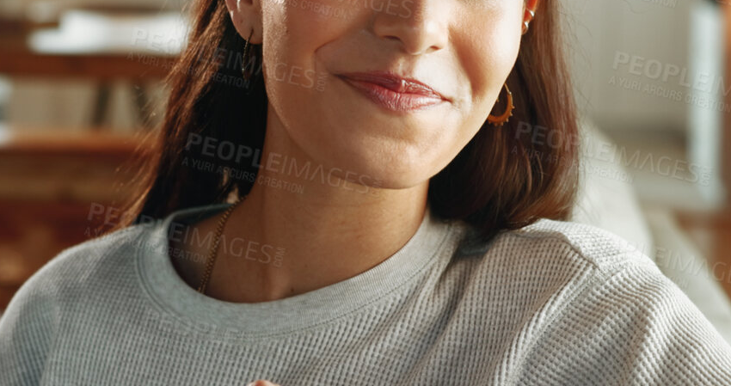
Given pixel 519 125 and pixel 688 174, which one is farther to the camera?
pixel 688 174

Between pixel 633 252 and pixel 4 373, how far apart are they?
0.46m

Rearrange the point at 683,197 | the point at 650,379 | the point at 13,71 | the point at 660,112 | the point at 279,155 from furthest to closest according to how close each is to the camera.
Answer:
the point at 660,112
the point at 683,197
the point at 13,71
the point at 279,155
the point at 650,379

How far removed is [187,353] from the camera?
3.35 feet

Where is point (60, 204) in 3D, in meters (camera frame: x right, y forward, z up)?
(-0.70, 3.35, -0.03)

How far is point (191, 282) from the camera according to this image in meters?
1.12

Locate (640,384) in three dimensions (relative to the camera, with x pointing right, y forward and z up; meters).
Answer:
(0.16, 0.90, -0.12)

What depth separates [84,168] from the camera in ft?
11.6

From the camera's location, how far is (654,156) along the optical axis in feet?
22.7

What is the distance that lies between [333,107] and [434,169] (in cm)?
8

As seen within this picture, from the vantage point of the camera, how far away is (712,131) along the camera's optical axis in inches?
241

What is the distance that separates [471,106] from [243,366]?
9.2 inches

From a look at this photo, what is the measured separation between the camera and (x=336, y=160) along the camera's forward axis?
0.96 m

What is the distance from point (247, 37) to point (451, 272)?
237mm

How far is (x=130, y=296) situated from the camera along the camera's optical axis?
3.52ft

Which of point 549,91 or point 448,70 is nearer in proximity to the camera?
point 448,70

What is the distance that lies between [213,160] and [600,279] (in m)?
0.39

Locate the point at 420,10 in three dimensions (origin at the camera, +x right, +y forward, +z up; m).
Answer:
(0.03, 0.93, 0.11)

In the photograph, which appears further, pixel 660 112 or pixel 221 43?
pixel 660 112

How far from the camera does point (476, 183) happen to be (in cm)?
110

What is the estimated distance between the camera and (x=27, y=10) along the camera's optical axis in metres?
3.66

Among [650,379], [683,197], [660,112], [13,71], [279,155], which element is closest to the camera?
[650,379]

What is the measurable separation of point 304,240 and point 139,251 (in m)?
0.14
